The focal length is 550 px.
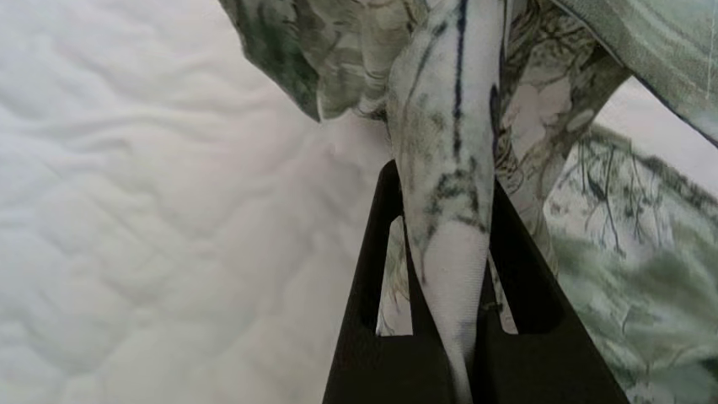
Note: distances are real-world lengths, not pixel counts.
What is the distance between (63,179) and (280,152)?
7.11 inches

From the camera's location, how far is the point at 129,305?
41.0cm

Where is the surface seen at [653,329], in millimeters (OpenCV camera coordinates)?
(191, 83, 350)

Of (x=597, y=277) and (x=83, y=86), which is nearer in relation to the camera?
(x=597, y=277)

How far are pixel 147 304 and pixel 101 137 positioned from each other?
158 mm

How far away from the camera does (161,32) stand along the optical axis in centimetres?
51.3

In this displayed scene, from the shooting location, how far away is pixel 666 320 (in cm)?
35.2

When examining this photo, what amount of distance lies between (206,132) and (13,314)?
0.642 feet

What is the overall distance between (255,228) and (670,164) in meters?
0.317

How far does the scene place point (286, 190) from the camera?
42.9cm

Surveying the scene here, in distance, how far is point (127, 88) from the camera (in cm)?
49.1

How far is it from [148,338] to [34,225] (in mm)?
142

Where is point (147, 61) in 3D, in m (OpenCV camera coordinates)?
(-0.190, -0.125, 0.501)

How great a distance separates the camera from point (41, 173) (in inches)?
18.34

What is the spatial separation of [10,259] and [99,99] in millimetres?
151

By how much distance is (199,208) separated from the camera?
432 millimetres

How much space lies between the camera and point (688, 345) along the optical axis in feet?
1.098

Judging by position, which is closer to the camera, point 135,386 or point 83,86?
point 135,386

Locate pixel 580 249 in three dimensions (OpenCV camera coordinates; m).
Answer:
(0.154, 0.034, 0.379)

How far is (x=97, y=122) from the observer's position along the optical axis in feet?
1.576

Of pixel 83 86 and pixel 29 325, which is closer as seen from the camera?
pixel 29 325
